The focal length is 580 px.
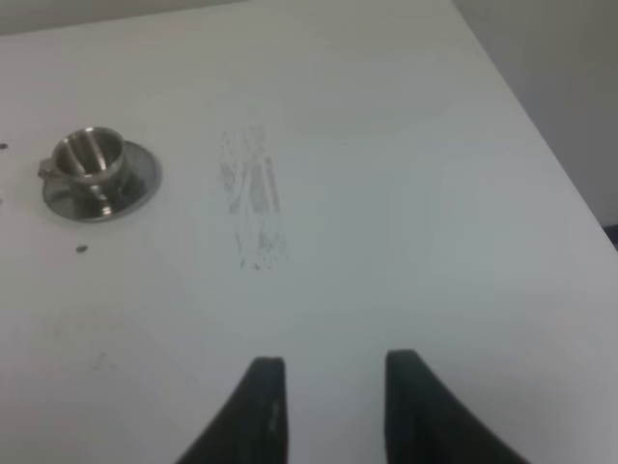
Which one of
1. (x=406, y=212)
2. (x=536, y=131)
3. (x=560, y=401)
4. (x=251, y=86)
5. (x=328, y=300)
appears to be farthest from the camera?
(x=251, y=86)

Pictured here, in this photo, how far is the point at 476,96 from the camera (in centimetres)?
55.4

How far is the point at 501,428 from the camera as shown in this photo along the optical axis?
350 mm

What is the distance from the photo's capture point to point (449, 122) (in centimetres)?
53.1

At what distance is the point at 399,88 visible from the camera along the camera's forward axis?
22.25 inches

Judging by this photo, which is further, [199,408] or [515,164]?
[515,164]

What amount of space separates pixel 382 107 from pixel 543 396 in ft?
0.97

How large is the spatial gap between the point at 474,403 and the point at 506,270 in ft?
0.36

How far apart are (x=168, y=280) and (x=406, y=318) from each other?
173 millimetres

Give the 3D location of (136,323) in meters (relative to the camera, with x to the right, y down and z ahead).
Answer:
(-0.118, 0.060, 0.403)

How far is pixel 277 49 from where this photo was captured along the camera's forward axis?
0.61 m

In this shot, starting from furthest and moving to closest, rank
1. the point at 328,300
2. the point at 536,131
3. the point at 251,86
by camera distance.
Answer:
the point at 251,86 → the point at 536,131 → the point at 328,300

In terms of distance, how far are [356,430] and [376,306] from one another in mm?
89

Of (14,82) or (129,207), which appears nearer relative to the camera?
(129,207)

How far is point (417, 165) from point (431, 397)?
41.6 cm

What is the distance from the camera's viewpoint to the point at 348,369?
376 millimetres

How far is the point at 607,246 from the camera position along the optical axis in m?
0.44

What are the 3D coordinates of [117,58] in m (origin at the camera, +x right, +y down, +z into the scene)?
(-0.199, -0.185, 0.613)

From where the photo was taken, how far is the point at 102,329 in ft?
1.32

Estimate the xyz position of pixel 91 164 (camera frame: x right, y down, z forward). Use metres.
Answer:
(-0.176, -0.058, 0.478)

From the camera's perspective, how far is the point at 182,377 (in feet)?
1.23

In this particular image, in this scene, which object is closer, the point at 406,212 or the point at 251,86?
the point at 406,212

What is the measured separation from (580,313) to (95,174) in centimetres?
36.5
